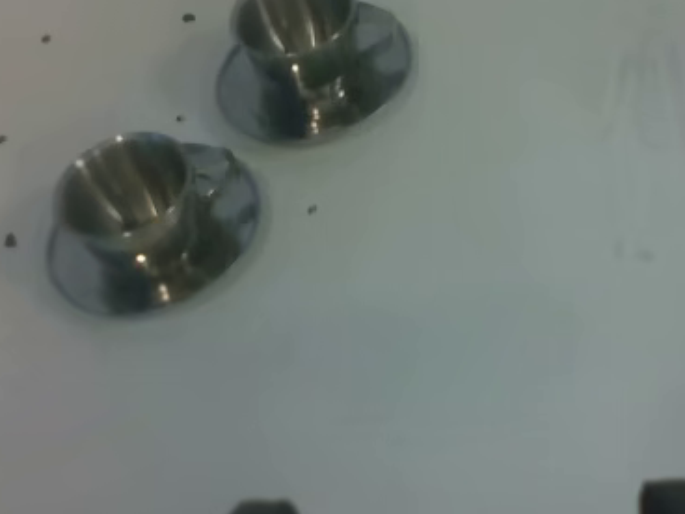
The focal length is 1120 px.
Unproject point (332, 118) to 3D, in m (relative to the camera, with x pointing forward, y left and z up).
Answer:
(0.535, 0.005, 0.066)

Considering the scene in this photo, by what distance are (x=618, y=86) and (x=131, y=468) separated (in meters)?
0.27

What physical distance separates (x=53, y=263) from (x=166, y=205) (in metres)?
0.06

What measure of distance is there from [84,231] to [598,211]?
216 mm

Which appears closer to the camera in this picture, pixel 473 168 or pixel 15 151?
pixel 473 168

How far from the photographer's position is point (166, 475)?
0.44 metres

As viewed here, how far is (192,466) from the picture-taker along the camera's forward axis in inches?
17.24

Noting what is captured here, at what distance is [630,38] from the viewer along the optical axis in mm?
533

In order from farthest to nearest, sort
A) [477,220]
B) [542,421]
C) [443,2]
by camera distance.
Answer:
[443,2] > [477,220] > [542,421]

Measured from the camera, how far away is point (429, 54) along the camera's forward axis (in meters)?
0.56

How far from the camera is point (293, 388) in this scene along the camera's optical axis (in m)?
0.45

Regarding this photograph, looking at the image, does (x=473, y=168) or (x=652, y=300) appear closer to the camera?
(x=652, y=300)

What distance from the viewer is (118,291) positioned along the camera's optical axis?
1.604 feet

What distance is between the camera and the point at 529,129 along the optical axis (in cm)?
51.1

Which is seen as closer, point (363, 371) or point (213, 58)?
point (363, 371)

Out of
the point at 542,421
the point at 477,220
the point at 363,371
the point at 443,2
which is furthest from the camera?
the point at 443,2

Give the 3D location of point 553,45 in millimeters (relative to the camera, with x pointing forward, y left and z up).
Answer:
(543, -103, 103)

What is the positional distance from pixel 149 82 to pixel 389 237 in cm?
18.0

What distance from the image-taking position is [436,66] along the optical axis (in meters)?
0.55

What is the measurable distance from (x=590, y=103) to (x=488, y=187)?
67 millimetres

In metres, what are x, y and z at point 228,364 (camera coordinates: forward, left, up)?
(0.466, 0.047, -0.044)

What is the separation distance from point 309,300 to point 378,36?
15.1 cm

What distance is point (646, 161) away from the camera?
483 mm
